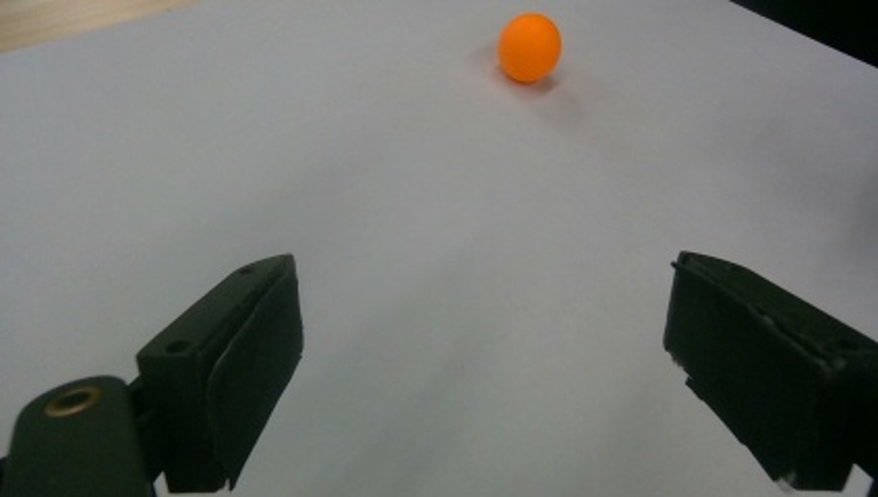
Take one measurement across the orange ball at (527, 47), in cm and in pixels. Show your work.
Actual span ≈ 3.6 cm
Edge pixels: (500, 47), (560, 47)
Span in the image = 560 - 500 = 60 px
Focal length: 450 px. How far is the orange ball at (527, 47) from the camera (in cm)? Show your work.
Depth = focal length × actual span / span in the image = 450 × 3.6 / 60 = 27.0 cm
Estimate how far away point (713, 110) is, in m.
0.305
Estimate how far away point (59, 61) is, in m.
0.250
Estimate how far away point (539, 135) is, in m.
0.268
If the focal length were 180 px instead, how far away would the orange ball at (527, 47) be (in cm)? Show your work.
Depth = focal length × actual span / span in the image = 180 × 3.6 / 60 = 10.8 cm
